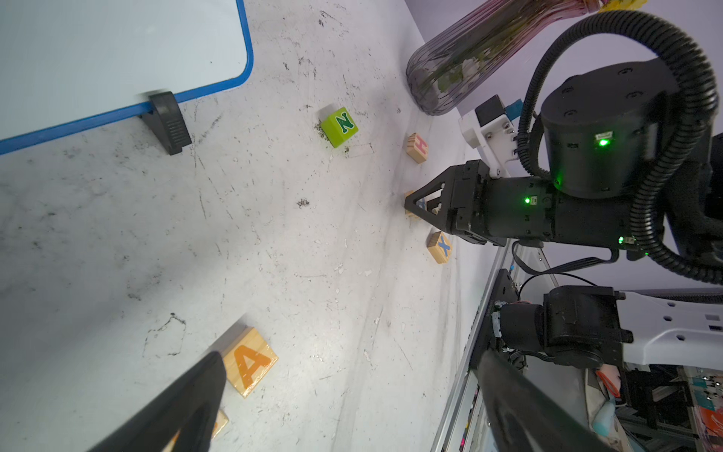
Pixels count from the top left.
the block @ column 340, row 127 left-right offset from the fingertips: left by 16 millimeters
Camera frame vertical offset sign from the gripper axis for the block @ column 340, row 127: up
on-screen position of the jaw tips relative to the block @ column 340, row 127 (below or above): below
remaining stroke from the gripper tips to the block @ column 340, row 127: 220 millimeters
